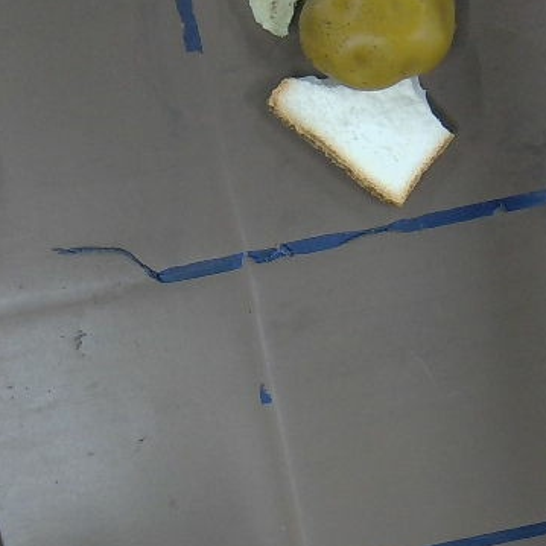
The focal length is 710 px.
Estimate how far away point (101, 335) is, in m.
0.48
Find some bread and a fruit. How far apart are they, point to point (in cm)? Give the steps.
Bread: at (384, 136), depth ≈ 44.9 cm
Fruit: at (374, 29), depth ≈ 39.7 cm
Difference in the image plane ≈ 4.7 cm
Depth difference = 44.9 - 39.7 = 5.2 cm
Total distance = sqrt(difference in the image plane^2 + depth difference^2) = sqrt(4.7^2 + 5.2^2) = 7.0 cm
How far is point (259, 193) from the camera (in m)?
0.47
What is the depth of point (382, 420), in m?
0.50
